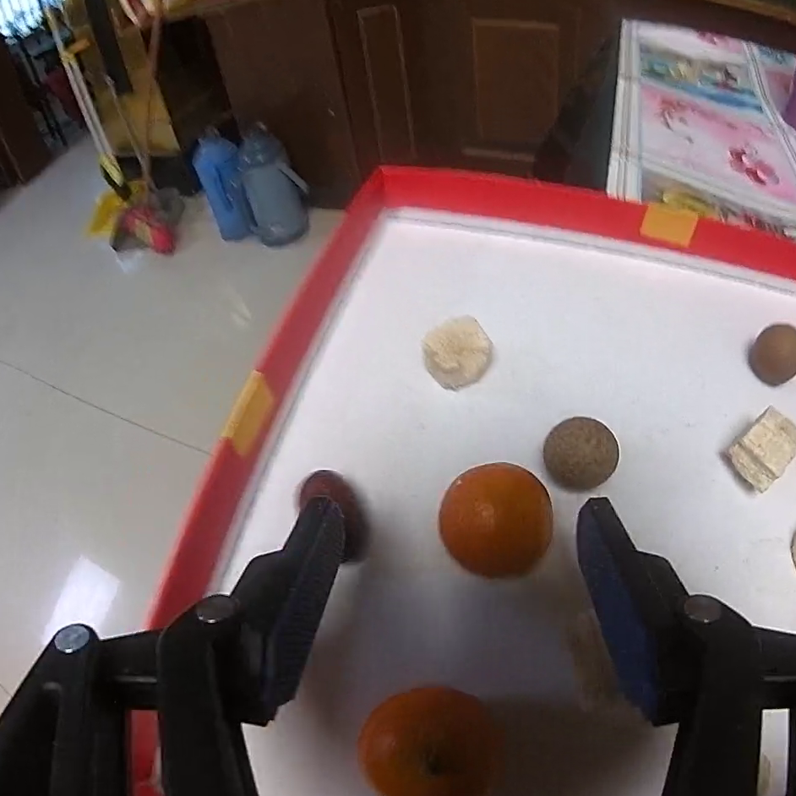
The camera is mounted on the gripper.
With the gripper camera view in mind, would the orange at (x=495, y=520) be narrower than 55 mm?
yes
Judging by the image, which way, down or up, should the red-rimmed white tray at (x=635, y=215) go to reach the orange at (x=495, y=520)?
down
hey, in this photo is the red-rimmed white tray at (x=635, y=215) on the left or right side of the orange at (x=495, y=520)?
right
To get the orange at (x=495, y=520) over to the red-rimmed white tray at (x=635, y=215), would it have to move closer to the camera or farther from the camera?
farther
